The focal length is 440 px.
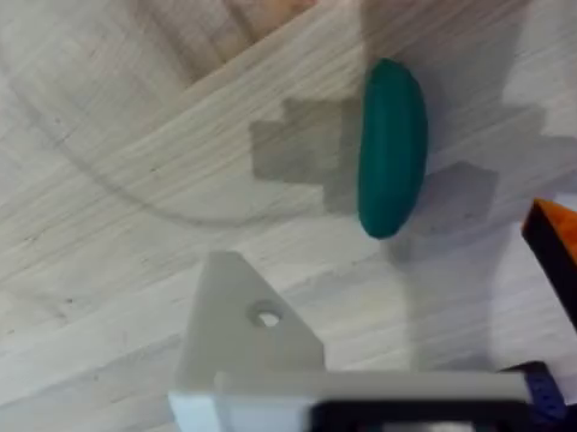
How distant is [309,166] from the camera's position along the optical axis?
0.232 m

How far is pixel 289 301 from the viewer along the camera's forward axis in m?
0.278

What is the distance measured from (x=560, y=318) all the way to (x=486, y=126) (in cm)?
14.1

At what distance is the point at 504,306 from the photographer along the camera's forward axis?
263mm

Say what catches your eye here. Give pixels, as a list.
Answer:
- bare white holder (253, 342)

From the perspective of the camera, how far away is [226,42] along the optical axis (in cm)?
20.8

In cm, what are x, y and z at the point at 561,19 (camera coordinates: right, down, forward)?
(12.0, -8.6, 18.5)

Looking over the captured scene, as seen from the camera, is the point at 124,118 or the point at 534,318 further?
the point at 534,318

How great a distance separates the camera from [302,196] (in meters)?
0.241

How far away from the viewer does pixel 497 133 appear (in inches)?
8.33

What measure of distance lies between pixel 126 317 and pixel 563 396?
12.05 inches

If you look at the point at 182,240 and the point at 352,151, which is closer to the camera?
the point at 352,151

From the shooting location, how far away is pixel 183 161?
0.240m

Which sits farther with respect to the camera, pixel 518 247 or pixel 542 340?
pixel 542 340

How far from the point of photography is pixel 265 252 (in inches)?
10.30

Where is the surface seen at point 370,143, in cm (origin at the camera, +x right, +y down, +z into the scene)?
(3.4, -3.0, 18.1)

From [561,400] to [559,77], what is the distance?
0.218 metres

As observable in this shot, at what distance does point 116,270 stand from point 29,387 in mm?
146
